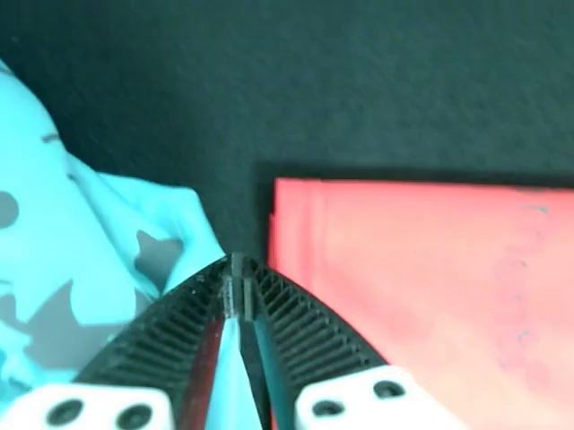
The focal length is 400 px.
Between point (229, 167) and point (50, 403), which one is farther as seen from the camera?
point (229, 167)

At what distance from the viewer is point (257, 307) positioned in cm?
11.3

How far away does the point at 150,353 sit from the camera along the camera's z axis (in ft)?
0.288

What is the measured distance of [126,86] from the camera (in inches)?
7.30

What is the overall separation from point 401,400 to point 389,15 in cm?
15.2

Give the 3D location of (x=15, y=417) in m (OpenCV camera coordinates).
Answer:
(-0.045, 0.033, 0.067)

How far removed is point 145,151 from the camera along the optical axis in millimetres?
185

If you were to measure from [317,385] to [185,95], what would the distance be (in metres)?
0.144

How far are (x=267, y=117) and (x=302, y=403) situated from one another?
12.8 centimetres

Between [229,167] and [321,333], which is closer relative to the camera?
[321,333]

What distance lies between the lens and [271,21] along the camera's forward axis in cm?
17.3

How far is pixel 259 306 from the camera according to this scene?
0.110 metres

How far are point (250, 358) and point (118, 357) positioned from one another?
0.101 m

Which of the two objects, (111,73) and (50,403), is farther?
(111,73)

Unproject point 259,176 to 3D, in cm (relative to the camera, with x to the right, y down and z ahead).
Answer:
(-1.2, -1.8, 17.8)

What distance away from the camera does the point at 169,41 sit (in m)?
0.181

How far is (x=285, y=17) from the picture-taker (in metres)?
0.172

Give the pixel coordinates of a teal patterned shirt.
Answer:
[80, 259]
